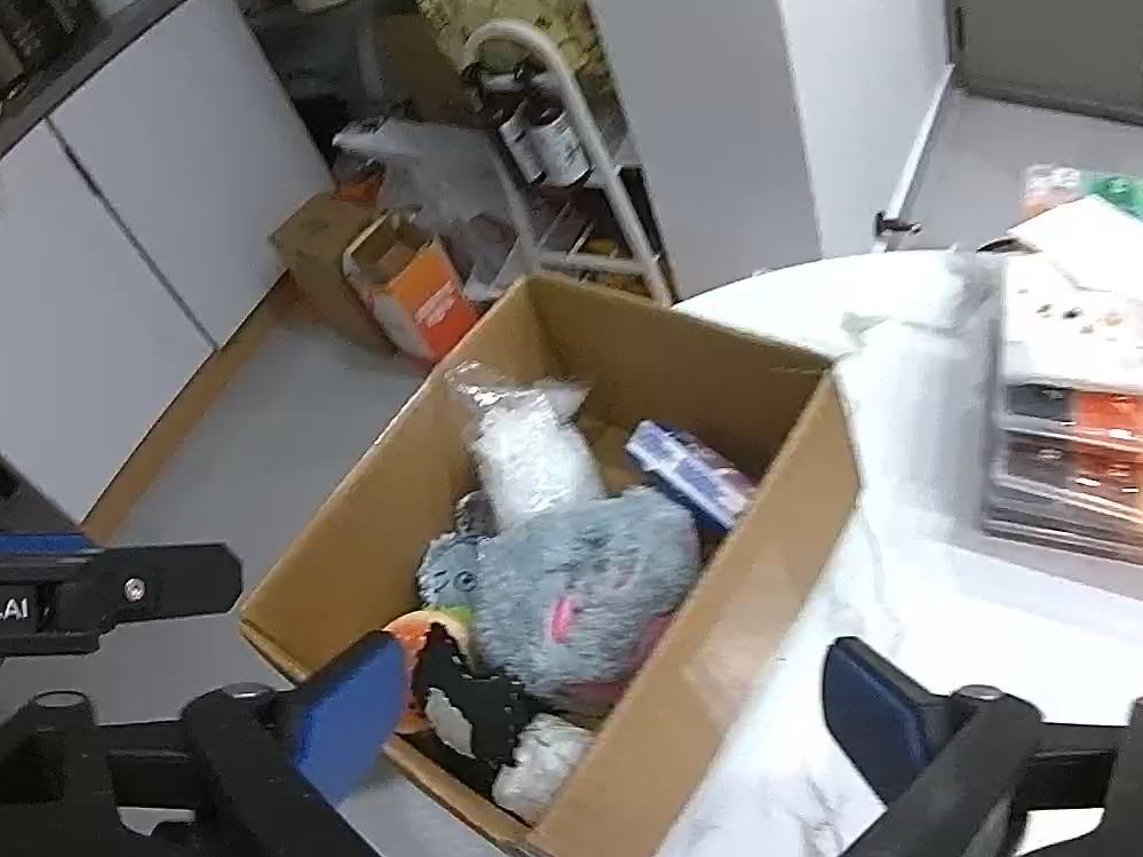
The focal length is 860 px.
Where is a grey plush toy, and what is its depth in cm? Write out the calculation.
Location: (577, 593)
Opposite edges: (512, 674), (637, 488)
Size in the image = sqrt((637 - 512)**2 + (674 - 488)**2) = 224 px
True size ~ 8.8 cm
Distance from the camera = focal length * true size / size in the image = 860 * 8.8 / 224 = 33.8 cm
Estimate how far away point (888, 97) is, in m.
1.300
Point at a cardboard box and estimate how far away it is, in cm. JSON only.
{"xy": [316, 236], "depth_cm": 152.2}
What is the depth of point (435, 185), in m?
1.425
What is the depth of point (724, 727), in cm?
29.9
